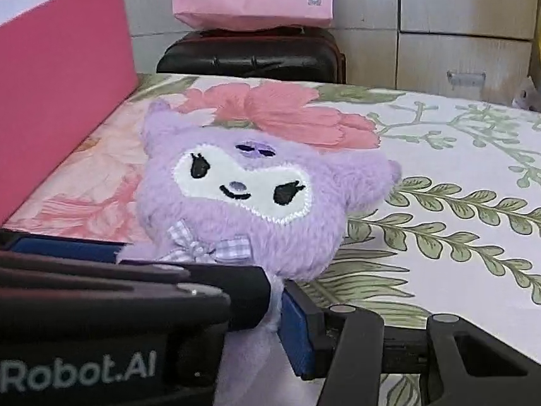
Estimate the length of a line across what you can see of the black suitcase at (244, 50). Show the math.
True size ~ 35.3 cm
Edge pixels: (168, 47), (345, 56)
Size in pixels = sqrt((345 - 168)**2 + (56 - 47)**2) = 177 px
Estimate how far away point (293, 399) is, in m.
0.159
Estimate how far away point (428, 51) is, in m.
0.959
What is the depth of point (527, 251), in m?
0.199
